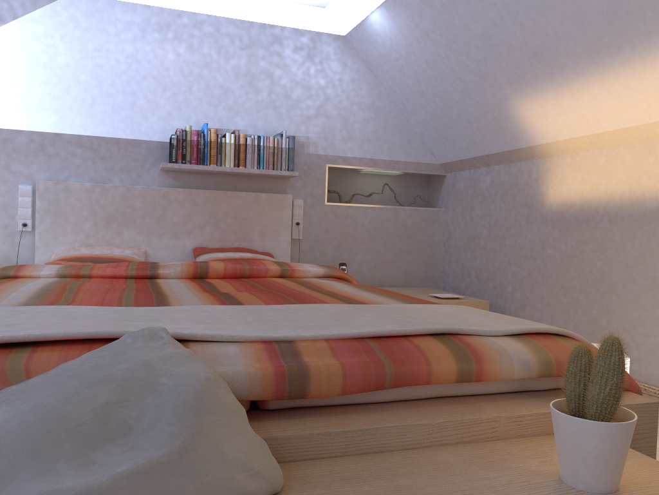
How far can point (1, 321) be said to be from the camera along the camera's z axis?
1284 mm

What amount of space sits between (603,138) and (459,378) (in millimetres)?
2259

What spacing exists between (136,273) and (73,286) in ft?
1.75

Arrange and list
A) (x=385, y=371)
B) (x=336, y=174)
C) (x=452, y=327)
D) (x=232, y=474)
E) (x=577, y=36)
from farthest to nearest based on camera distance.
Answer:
(x=336, y=174) → (x=577, y=36) → (x=452, y=327) → (x=385, y=371) → (x=232, y=474)

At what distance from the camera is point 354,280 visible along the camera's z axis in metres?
3.26

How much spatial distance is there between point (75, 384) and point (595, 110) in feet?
9.34

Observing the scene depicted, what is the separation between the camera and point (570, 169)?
3.31 m

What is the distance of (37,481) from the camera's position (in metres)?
0.74

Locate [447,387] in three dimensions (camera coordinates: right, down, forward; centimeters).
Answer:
(28, 33, 133)

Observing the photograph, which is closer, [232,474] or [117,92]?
[232,474]

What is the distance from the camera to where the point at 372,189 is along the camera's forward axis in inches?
186

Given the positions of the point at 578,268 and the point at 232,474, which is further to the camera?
the point at 578,268

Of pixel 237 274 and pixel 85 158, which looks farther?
pixel 85 158

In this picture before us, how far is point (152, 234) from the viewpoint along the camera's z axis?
3.78 m

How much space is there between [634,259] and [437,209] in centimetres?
188

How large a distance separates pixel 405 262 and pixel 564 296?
1.42 m

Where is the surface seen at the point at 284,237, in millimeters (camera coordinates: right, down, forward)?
(-320, -71, 4077)

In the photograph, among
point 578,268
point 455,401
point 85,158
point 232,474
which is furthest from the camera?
point 85,158

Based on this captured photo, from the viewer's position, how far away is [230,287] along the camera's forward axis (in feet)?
8.04

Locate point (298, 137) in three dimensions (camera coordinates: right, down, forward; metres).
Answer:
(-0.22, -0.81, 4.19)

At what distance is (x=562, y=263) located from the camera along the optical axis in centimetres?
336

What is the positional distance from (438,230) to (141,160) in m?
2.32

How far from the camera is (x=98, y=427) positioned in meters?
0.83
